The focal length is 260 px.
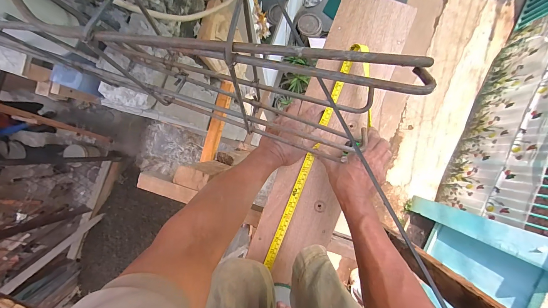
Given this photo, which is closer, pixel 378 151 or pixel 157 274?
pixel 157 274

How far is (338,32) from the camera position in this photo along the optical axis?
514 mm

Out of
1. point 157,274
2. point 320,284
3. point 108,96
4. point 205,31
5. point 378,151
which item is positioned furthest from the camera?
point 205,31

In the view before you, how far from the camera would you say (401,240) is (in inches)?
23.08

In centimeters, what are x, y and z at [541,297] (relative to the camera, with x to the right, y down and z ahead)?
(199.0, 106.6, 190.2)

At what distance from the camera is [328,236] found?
20.04 inches

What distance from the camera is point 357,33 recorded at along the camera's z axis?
0.51 metres

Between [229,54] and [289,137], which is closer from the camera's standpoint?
[229,54]

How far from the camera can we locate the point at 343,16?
0.51 metres

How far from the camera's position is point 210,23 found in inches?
24.58

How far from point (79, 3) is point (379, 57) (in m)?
0.59

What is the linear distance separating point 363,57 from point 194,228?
232 millimetres

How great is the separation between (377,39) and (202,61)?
44.5 cm

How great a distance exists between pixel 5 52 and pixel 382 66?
0.76 metres

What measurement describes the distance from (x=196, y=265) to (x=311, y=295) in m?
0.13

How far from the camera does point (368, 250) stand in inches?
14.43

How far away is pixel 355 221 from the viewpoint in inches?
15.60

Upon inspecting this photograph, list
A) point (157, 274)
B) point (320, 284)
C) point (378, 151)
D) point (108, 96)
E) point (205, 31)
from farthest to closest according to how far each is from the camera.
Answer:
point (205, 31), point (108, 96), point (378, 151), point (320, 284), point (157, 274)

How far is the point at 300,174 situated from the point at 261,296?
224 millimetres

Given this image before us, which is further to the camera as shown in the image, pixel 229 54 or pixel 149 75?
pixel 149 75

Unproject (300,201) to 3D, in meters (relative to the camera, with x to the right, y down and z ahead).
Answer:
(0.054, 0.095, 0.511)

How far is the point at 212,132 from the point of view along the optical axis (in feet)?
2.85

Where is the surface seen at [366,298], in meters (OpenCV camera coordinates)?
(0.127, 0.199, 0.350)
